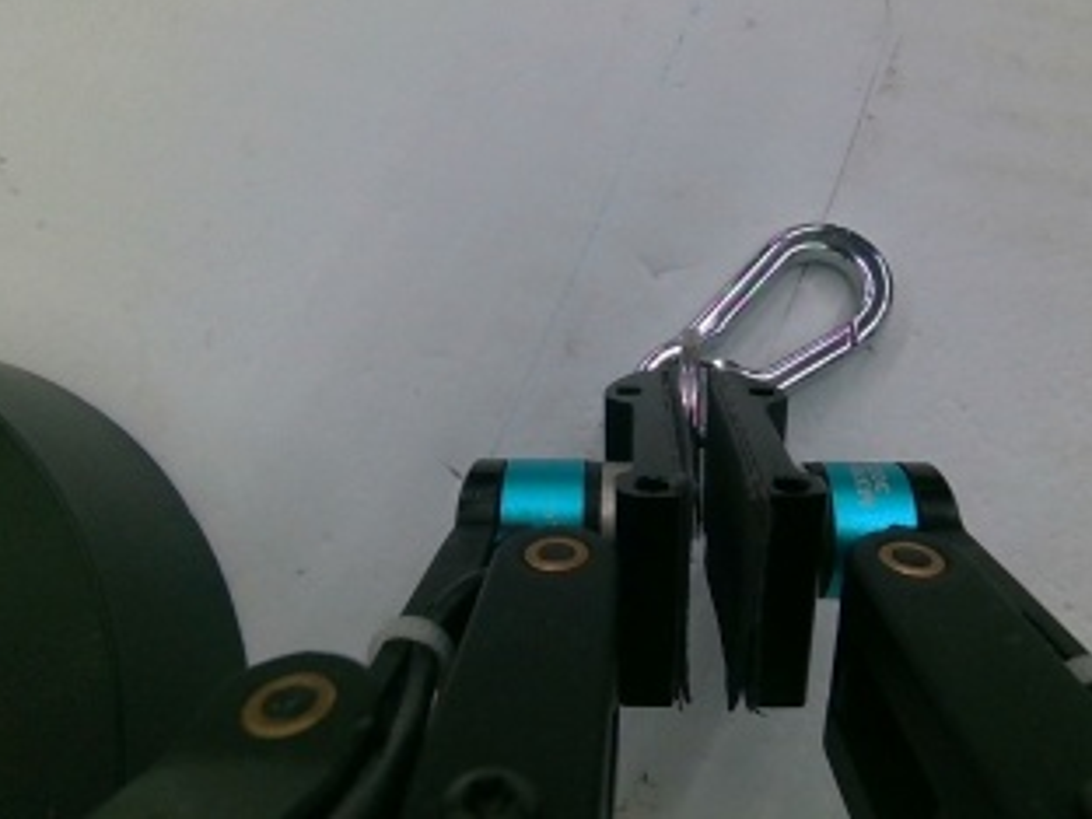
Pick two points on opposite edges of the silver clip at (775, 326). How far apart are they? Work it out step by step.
Actual span: about 2.0 cm
Endpoints: (732, 281), (816, 370)
Apparent span = sqrt((816 - 732)^2 + (370 - 281)^2) = 122 px
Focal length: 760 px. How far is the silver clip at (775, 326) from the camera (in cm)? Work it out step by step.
Depth = focal length * actual span / apparent span = 760 * 2.0 / 122 = 12.5 cm
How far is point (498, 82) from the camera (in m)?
0.14
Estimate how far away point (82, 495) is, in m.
0.10
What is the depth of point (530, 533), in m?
0.07
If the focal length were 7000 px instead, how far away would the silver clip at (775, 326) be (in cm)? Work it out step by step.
Depth = focal length * actual span / apparent span = 7000 * 2.0 / 122 = 114.8 cm
